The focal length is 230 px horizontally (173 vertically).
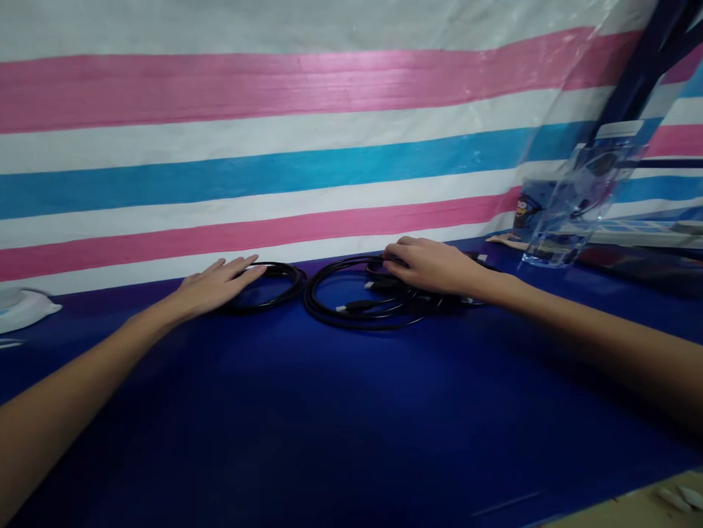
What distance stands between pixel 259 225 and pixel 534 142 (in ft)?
1.782

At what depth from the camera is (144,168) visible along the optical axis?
321mm

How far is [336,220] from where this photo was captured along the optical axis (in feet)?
1.464

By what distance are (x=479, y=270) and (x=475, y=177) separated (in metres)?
0.316

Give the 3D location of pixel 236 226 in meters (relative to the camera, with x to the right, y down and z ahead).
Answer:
(-0.218, -0.093, 0.429)

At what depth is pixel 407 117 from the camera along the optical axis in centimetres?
35.7

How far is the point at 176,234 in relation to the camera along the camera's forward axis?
1.373 ft

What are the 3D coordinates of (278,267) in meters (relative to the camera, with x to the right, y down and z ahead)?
(-0.120, 0.008, 0.378)

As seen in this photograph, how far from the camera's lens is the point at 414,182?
40.7 cm

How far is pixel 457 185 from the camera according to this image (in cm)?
42.0

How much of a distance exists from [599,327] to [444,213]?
0.351m

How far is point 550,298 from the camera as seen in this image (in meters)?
0.187

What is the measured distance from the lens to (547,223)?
1.214 feet

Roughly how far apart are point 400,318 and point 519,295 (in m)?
0.122

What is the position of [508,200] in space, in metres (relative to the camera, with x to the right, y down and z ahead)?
(0.327, -0.176, 0.488)

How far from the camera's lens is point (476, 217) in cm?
47.8
